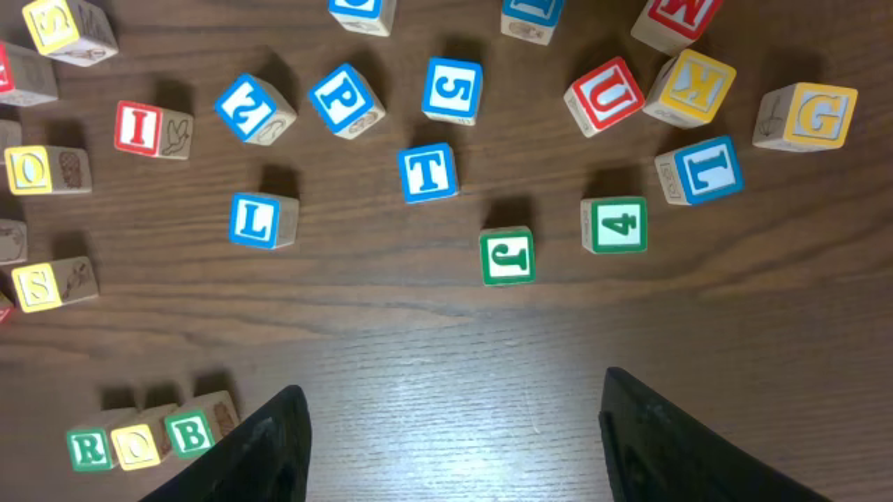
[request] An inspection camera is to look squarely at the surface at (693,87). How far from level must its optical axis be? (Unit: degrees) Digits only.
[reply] 89
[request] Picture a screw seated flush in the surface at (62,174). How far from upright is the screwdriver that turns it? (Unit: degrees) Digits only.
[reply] 89
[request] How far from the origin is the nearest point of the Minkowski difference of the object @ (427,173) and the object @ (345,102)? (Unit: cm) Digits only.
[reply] 2.6
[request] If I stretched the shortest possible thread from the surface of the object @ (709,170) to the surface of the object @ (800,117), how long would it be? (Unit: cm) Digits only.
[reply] 2.2
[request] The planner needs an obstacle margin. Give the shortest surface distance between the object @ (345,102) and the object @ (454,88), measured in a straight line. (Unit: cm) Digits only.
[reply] 2.5
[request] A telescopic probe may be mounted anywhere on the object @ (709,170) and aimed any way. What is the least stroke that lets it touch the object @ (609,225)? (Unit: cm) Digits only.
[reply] 1.7
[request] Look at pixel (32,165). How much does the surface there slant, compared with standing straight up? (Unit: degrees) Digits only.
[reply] 88
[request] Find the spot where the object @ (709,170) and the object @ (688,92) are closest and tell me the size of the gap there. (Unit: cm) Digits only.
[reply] 0.9
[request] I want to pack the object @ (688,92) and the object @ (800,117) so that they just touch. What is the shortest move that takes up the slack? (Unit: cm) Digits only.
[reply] 2.7
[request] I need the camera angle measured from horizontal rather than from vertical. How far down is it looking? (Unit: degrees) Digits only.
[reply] 81
